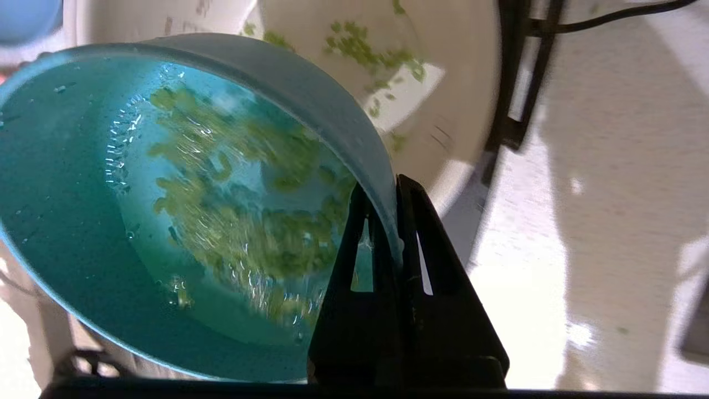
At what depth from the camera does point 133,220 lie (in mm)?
150

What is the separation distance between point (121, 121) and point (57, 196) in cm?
3.4

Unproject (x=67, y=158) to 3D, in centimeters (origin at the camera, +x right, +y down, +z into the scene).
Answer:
(-9.9, -1.4, 12.1)

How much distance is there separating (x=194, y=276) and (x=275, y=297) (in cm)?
3.9

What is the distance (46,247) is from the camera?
12.4 centimetres

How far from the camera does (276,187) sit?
0.143 metres

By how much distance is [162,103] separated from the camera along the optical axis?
126 millimetres

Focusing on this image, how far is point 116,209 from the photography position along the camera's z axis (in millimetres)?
146

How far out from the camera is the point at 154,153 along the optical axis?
13.9cm

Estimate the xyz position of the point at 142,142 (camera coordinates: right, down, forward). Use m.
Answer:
(-0.082, -0.023, 0.136)

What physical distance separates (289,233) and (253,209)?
18 mm

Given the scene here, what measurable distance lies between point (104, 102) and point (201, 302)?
0.091 m

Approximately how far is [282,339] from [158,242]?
6.9 cm

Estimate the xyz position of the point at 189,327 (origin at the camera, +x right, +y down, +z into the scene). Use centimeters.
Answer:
(-7.4, 5.6, 15.7)

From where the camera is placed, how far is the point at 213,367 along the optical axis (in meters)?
0.147

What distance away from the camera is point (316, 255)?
149 mm

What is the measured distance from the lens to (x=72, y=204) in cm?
13.0

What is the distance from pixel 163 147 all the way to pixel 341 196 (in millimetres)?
72
